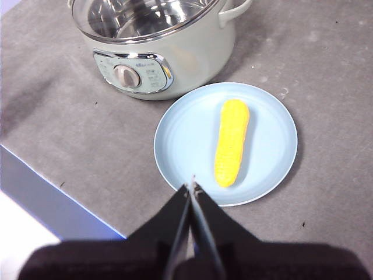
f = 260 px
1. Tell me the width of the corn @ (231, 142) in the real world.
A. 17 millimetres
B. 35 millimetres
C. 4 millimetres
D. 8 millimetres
B
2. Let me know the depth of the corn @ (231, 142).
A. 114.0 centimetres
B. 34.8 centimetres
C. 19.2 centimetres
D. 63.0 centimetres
B
